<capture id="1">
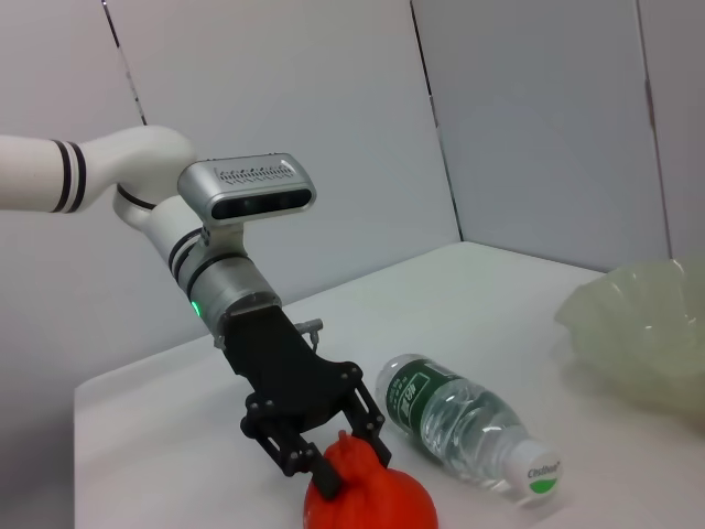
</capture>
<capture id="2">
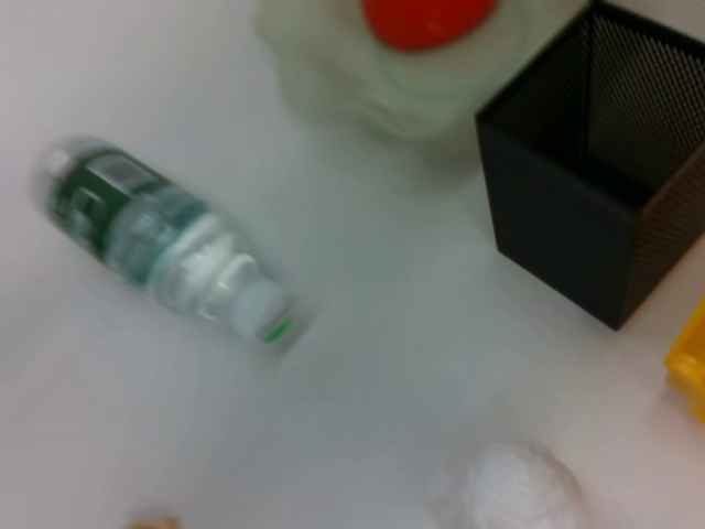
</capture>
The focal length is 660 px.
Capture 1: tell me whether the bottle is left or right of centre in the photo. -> right
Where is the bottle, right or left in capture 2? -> left
